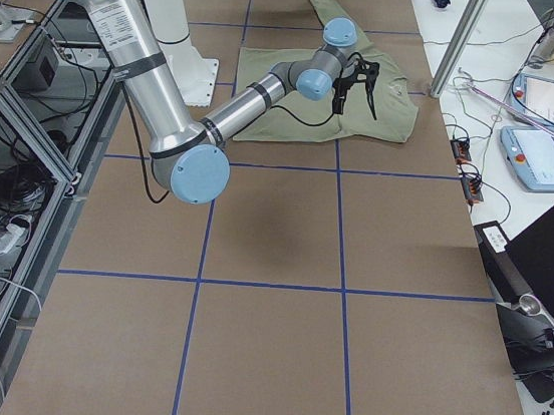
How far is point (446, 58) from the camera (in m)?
1.304
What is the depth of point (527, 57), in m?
1.690
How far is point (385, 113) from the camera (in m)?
1.398
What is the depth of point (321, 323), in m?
0.959
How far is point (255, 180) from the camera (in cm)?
121.6
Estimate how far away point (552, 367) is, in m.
0.960
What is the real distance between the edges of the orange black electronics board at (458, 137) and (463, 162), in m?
0.092
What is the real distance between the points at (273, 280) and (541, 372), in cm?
73.1
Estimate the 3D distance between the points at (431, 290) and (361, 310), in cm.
20.3
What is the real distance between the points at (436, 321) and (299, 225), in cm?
44.1
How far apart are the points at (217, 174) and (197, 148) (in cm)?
6.9
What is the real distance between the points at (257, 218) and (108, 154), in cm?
56.8
